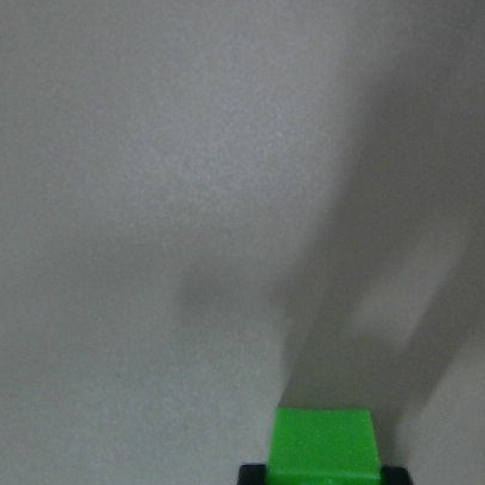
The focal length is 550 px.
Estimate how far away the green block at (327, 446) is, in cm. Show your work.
Physical size ~ 3.1 cm
Edge pixels: (270, 446), (376, 446)
Size in the image = 376 - 270 = 106 px
Depth = focal length * physical size / size in the image = 550 * 3.1 / 106 = 16.1 cm
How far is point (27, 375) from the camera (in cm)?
18.8
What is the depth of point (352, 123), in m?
0.164
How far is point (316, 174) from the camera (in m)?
0.168
